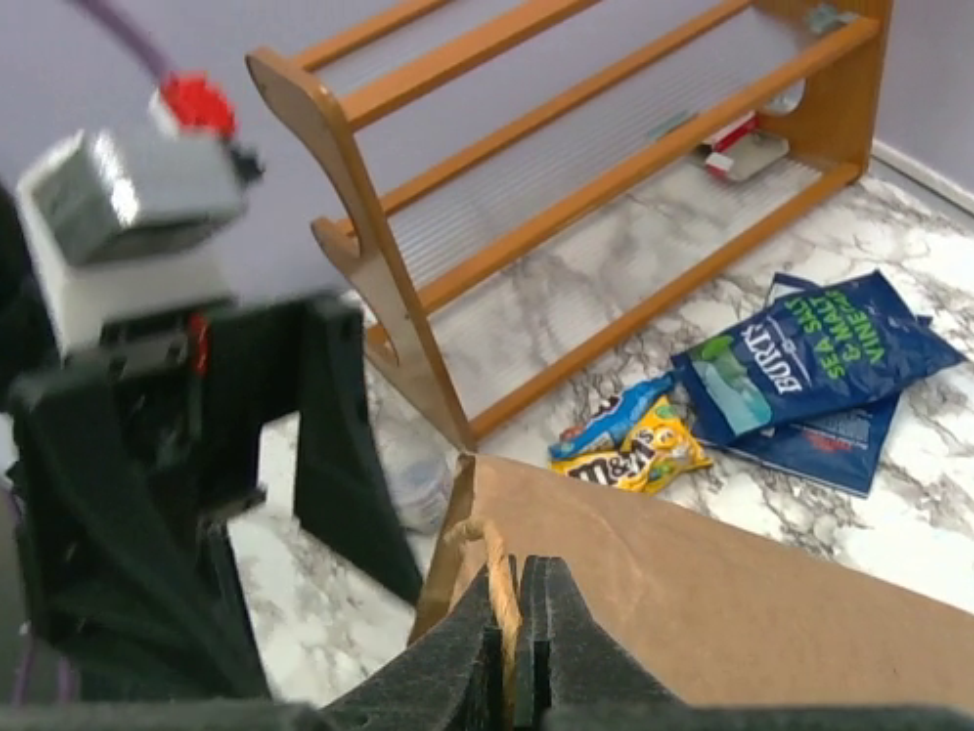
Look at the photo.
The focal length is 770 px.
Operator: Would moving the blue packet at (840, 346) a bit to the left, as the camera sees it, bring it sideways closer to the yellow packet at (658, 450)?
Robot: yes
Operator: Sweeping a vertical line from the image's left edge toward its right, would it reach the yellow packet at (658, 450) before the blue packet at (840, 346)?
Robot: yes
